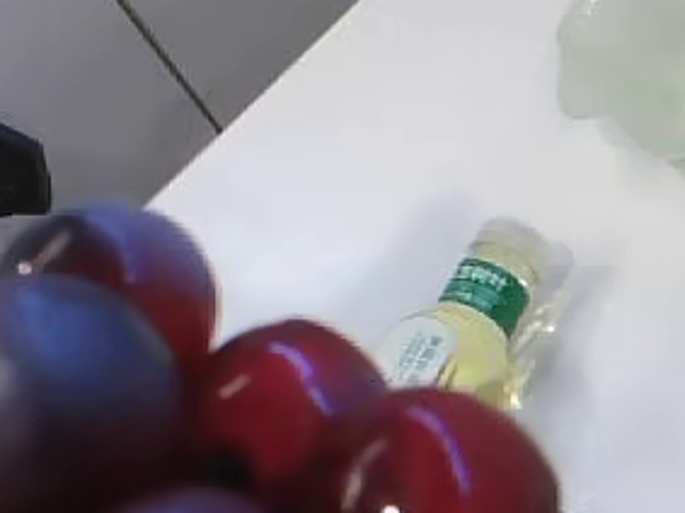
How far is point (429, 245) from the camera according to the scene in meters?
0.708

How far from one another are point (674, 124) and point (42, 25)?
721 mm

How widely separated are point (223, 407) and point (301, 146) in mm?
755

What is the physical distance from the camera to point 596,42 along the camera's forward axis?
2.297 feet

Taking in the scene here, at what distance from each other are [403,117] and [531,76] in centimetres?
9.2

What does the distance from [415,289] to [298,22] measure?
0.719 m

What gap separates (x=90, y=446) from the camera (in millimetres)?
86

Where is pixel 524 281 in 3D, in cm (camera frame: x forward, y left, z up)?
(60.8, -9.3, -1.3)

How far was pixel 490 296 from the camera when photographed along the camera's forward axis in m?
0.597

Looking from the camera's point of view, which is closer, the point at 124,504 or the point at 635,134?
the point at 124,504

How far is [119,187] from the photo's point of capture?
1288 mm

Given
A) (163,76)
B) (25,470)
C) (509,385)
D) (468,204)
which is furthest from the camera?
(163,76)

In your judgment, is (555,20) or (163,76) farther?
(163,76)

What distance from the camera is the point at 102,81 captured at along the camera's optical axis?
1236 mm

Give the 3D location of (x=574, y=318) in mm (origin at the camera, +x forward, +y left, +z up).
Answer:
(615, -121, -32)

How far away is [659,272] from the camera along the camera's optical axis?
0.607 m

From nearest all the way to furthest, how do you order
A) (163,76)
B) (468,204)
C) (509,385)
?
(509,385)
(468,204)
(163,76)

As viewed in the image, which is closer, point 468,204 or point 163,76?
point 468,204

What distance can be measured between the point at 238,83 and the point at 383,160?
0.573m

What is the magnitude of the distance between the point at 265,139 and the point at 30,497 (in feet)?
2.623

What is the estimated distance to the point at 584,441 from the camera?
22.04 inches

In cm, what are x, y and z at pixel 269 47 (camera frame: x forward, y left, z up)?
(133.8, 8.0, 23.2)

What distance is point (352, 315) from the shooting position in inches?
27.62
